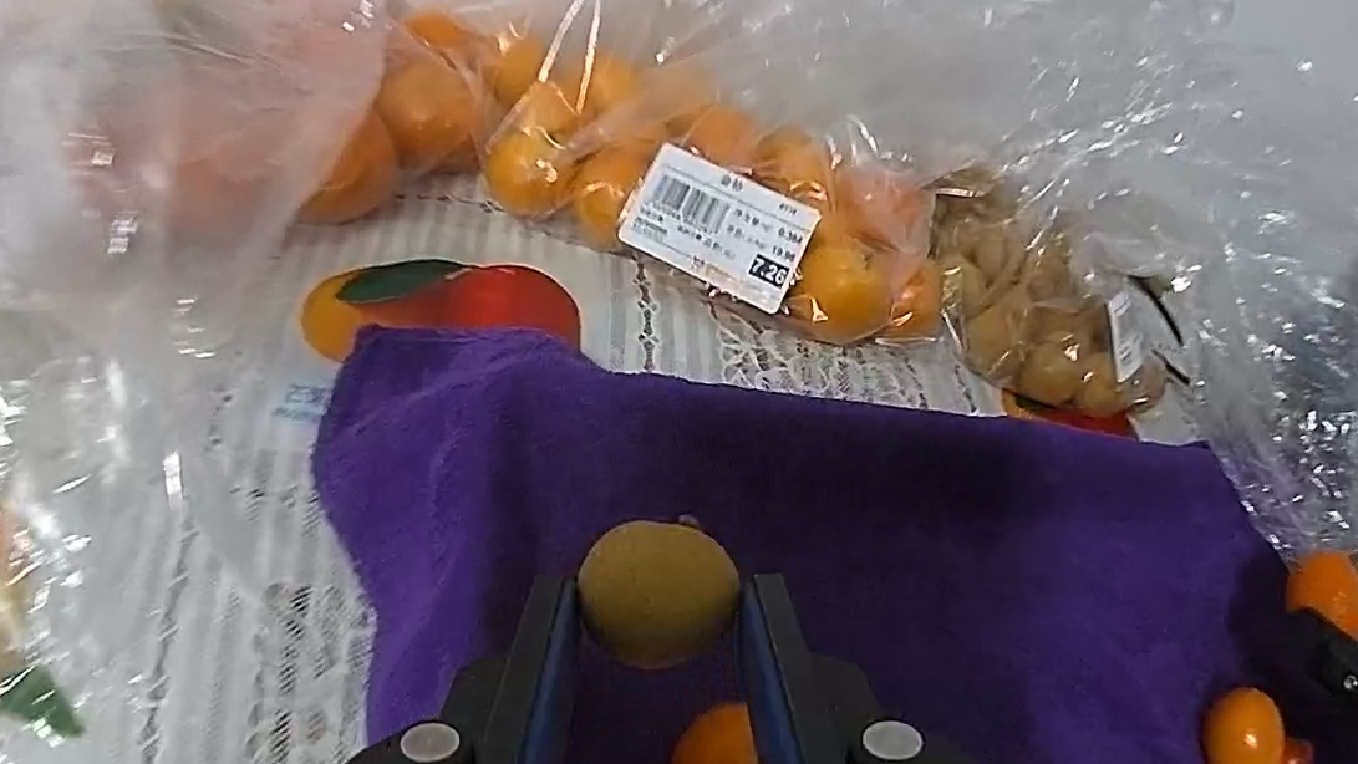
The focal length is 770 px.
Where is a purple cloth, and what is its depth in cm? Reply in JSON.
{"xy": [919, 512], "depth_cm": 21.2}
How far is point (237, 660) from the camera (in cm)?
15.0
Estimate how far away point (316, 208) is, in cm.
21.6
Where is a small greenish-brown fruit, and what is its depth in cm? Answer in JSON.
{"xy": [657, 592], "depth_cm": 11.4}
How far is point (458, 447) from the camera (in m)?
0.160
